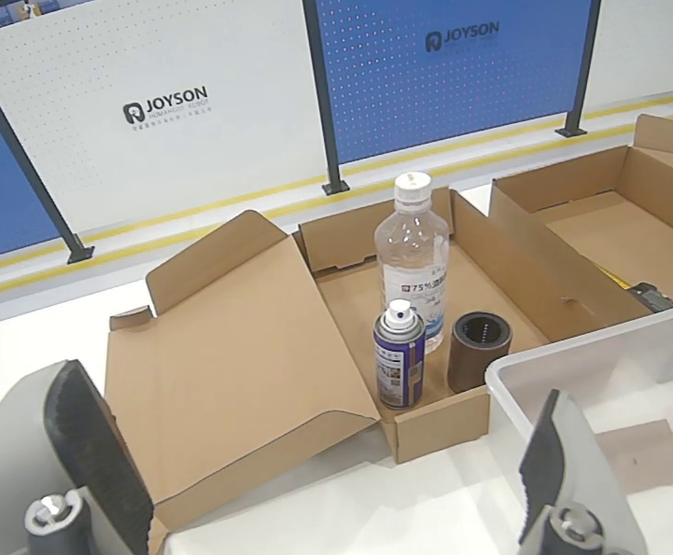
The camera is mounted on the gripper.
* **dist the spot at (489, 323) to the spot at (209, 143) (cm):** 231.8
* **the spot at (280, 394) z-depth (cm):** 39.5
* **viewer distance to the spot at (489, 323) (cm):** 40.9
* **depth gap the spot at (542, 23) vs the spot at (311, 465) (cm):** 214.3
